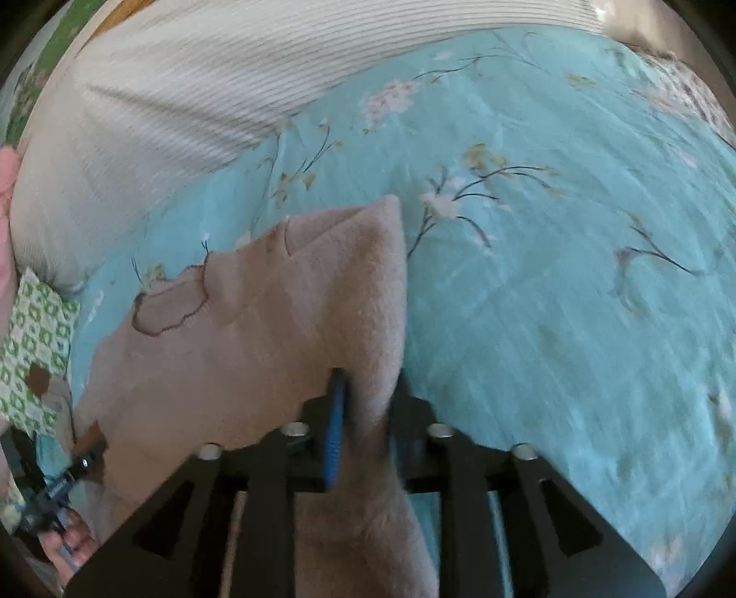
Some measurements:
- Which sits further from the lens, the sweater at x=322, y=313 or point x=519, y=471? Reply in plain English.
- Comparing how far point x=519, y=471 and the sweater at x=322, y=313 are from the camera, the farther is the sweater at x=322, y=313.
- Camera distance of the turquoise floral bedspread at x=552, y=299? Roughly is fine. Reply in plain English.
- The distance from the camera to the turquoise floral bedspread at x=552, y=299 is 12 centimeters.
